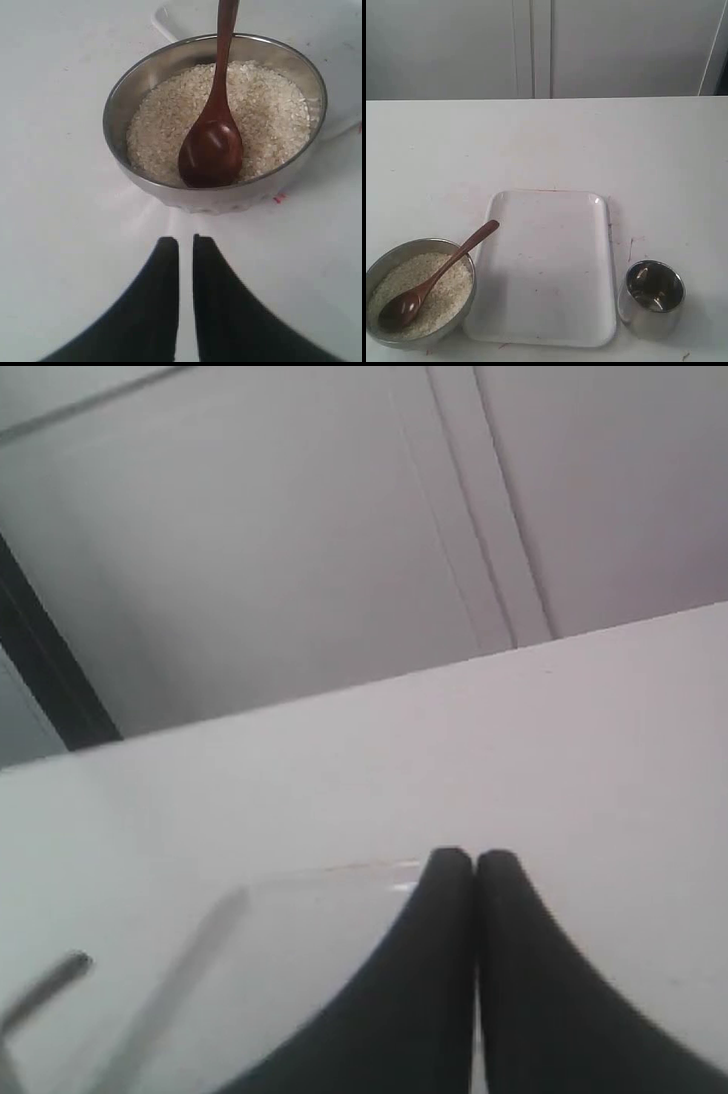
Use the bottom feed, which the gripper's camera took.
The left-right offset of the tray at column 286, row 966 with respect to the end effector is 0.104 meters left.
In the camera picture, the jaws need to travel toward the tray at column 286, row 966 by going down.
The axial distance from the jaws to the tray at column 286, row 966 is 0.262 meters.
